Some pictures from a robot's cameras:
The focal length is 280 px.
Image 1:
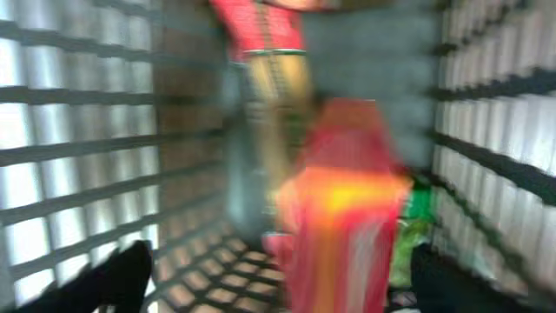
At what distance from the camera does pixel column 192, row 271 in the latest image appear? Pixel column 192, row 271 in the latest image is at a depth of 11.1 in.
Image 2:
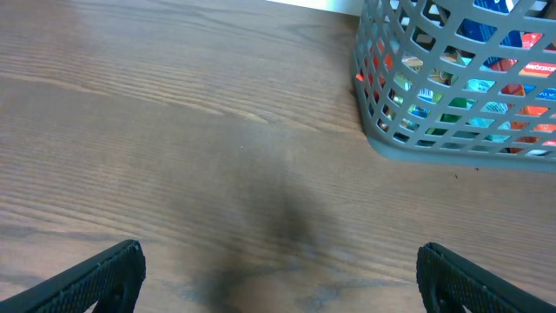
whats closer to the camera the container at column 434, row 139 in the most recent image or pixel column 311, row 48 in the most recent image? The nearer to the camera, of the container at column 434, row 139 in the most recent image and pixel column 311, row 48 in the most recent image, is the container at column 434, row 139 in the most recent image.
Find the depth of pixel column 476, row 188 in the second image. The picture puts pixel column 476, row 188 in the second image at a depth of 14.1 in.
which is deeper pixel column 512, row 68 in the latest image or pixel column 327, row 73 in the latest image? Out of pixel column 512, row 68 in the latest image and pixel column 327, row 73 in the latest image, the one further from the camera is pixel column 327, row 73 in the latest image.
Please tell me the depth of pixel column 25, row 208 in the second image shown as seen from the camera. Pixel column 25, row 208 in the second image shown is at a depth of 11.1 in.
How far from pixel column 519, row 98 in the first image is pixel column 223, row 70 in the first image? The 3D distance between pixel column 223, row 70 in the first image and pixel column 519, row 98 in the first image comes to 11.2 in.
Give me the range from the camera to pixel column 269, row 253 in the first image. The distance from the camera to pixel column 269, row 253 in the first image is 12.6 in.
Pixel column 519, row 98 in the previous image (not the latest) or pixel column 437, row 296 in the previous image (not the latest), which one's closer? Comparing how far pixel column 437, row 296 in the previous image (not the latest) and pixel column 519, row 98 in the previous image (not the latest) are from the camera, the nearer is pixel column 437, row 296 in the previous image (not the latest).
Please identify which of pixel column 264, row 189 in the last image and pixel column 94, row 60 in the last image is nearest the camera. From the camera's viewpoint, the closer of pixel column 264, row 189 in the last image and pixel column 94, row 60 in the last image is pixel column 264, row 189 in the last image.
